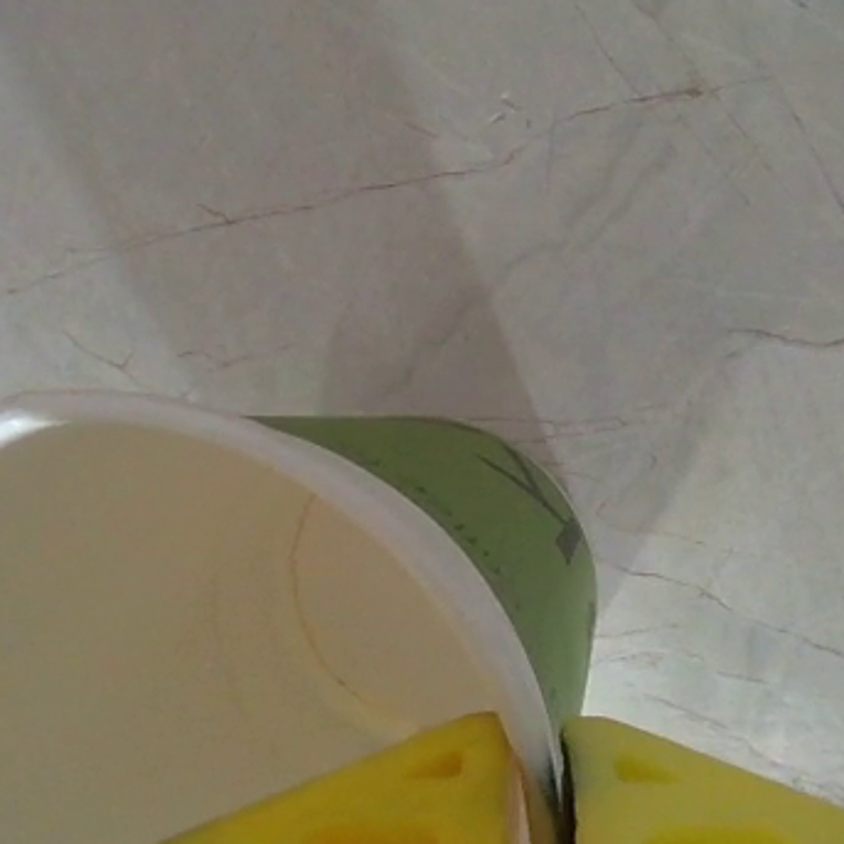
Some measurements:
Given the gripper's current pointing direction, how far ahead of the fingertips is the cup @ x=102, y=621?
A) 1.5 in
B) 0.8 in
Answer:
A
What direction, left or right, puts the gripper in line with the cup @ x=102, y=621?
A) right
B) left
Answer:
B
